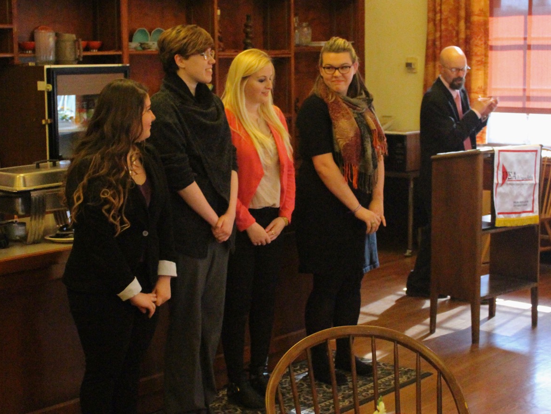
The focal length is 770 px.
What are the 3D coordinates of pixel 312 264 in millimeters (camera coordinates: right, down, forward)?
(154, 235, 3173)

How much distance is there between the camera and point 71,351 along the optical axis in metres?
2.77

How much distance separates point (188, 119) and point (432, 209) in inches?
73.1

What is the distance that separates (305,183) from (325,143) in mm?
192

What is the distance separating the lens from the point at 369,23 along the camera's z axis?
6802 millimetres

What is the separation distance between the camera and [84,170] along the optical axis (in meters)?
2.28

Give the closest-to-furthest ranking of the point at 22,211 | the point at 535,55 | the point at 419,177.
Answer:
1. the point at 22,211
2. the point at 419,177
3. the point at 535,55

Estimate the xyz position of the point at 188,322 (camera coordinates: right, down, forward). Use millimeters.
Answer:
(-308, 412, 2740)

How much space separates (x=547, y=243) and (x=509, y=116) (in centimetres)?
106

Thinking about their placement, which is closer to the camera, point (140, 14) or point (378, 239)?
point (140, 14)

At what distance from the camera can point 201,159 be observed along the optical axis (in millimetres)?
2680

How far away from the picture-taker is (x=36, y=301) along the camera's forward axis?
265 cm

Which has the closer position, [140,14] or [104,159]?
[104,159]

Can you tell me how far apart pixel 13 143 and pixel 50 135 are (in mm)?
352

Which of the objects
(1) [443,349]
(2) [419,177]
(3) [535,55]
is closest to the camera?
(1) [443,349]

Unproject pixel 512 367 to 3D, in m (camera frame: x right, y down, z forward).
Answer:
(1.10, 0.75, 3.60)

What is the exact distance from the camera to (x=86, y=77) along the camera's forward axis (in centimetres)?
479

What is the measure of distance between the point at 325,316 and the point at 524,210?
1426 millimetres

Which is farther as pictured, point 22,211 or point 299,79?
point 299,79

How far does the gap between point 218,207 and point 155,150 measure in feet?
1.25

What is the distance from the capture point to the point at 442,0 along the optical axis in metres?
6.15

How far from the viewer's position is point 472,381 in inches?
135

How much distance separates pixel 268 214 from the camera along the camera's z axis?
3.03m
